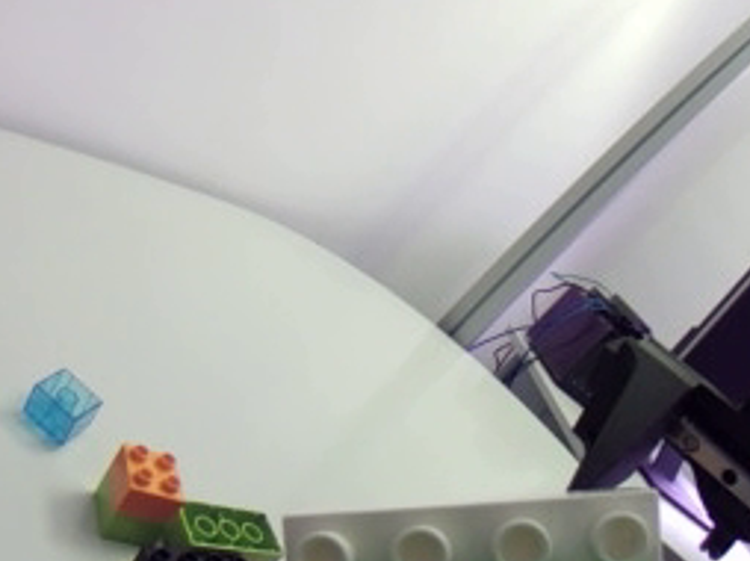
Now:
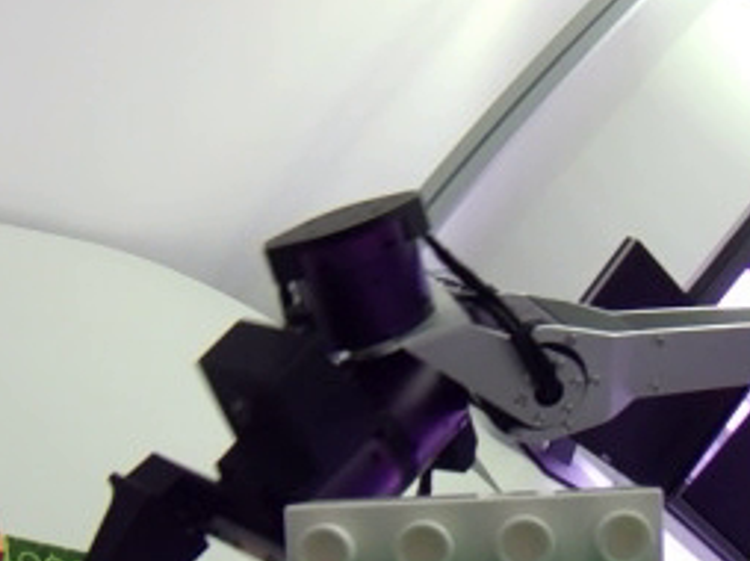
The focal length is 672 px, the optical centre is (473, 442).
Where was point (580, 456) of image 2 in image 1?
[682, 473]
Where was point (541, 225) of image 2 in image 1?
[667, 239]
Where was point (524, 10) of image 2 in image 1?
[675, 25]
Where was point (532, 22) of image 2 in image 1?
[682, 37]
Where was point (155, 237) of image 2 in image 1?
[302, 207]
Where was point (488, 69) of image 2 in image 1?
[636, 79]
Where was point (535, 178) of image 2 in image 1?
[665, 191]
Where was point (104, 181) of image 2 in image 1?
[262, 146]
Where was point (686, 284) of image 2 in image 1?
out of view
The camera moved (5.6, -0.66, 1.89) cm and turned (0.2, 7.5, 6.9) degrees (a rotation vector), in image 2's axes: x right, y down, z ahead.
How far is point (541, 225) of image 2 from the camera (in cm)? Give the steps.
Same point in image 1: (667, 239)
Lens distortion: too large to triangulate
Estimated depth ~ 228.6 cm
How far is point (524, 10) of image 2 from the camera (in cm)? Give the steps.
Same point in image 1: (675, 25)
Lens distortion: too large to triangulate
Estimated depth ~ 120.3 cm
